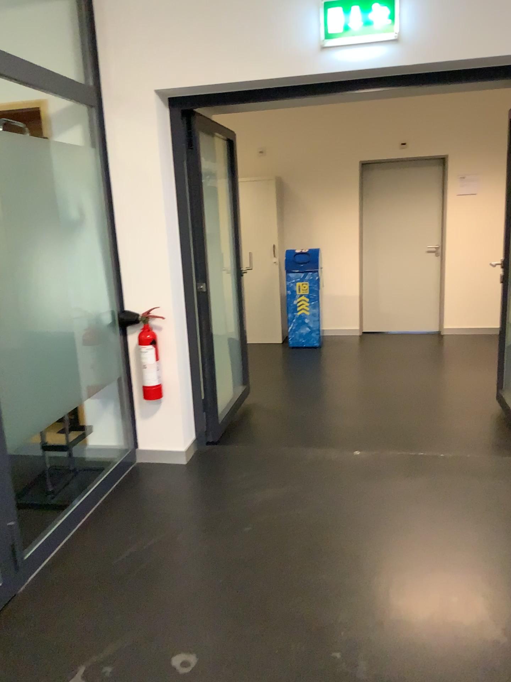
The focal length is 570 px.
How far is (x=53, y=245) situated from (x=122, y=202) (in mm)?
555

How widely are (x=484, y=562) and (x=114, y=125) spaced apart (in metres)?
2.68

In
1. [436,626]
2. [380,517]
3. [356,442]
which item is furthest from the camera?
[356,442]

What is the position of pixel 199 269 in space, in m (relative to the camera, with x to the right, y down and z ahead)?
(-0.33, -0.39, 3.39)

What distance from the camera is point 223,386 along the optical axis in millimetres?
4188

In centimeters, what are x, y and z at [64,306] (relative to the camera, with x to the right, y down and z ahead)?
(-91, -13, 271)

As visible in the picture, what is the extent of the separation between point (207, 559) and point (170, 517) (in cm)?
42

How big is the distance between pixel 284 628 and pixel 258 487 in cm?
106

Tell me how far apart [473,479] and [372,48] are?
2194 millimetres

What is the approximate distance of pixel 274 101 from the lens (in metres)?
3.19

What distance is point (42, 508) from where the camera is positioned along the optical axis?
2.79 meters

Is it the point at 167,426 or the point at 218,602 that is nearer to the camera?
the point at 218,602

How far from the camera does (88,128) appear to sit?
3.01 meters

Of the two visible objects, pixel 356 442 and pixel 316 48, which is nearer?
pixel 316 48

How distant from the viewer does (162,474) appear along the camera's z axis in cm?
320

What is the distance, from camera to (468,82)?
3082mm

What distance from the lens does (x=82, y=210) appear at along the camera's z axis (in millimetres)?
3119

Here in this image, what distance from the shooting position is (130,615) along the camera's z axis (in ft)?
6.80

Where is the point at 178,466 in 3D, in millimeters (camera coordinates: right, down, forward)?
(-442, 771, 3295)

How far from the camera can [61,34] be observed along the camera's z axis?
2980 millimetres

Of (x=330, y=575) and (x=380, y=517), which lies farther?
(x=380, y=517)

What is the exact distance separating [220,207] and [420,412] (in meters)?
2.03

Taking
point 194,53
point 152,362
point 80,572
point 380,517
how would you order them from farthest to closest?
point 152,362
point 194,53
point 380,517
point 80,572
